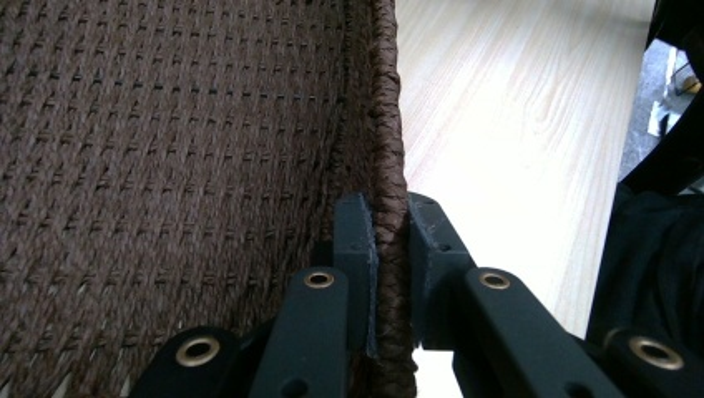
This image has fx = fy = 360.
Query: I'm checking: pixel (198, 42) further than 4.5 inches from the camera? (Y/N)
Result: Y
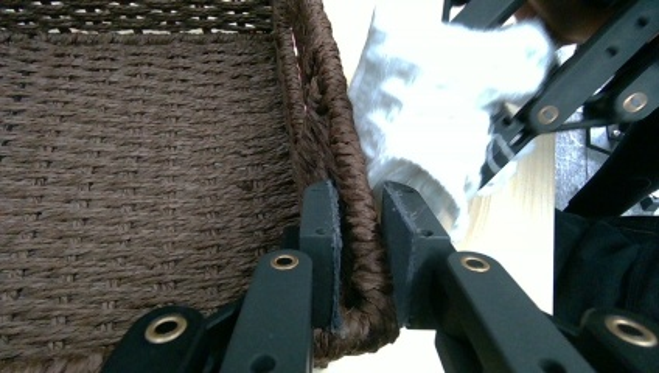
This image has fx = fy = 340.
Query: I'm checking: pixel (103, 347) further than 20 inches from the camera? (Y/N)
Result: N
